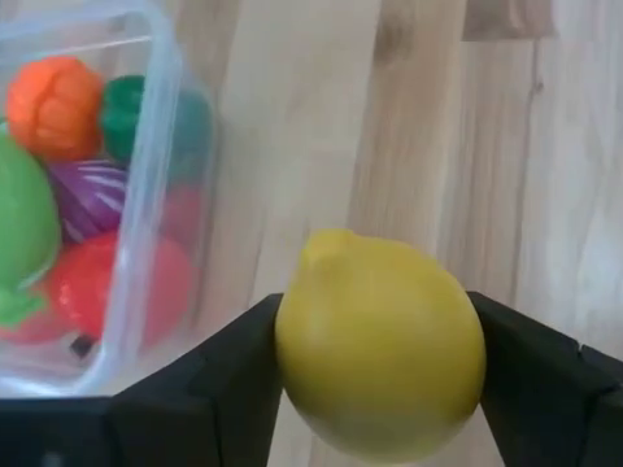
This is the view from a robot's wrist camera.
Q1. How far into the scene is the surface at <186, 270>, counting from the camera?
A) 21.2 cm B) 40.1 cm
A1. A) 21.2 cm

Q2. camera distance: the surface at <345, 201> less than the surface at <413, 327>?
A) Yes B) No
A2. B) No

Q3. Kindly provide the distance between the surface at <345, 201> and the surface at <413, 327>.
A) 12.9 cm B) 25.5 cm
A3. A) 12.9 cm

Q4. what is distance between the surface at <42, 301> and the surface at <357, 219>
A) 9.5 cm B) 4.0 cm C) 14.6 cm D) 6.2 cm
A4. C) 14.6 cm

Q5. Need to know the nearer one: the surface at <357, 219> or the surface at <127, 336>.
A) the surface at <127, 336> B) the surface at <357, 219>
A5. A) the surface at <127, 336>

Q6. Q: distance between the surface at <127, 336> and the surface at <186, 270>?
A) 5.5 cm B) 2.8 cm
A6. A) 5.5 cm

